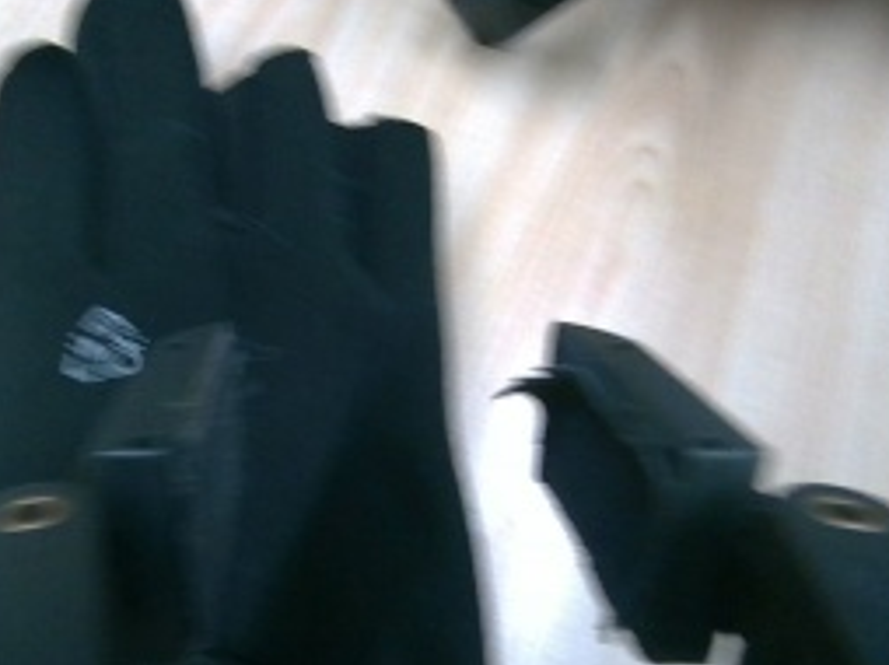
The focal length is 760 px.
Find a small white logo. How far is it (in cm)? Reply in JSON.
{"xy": [106, 344], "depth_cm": 16.5}
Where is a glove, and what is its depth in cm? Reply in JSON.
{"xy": [194, 208], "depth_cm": 17.8}
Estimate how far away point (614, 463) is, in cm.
8.3
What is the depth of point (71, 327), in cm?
16.7
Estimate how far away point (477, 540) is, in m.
0.17
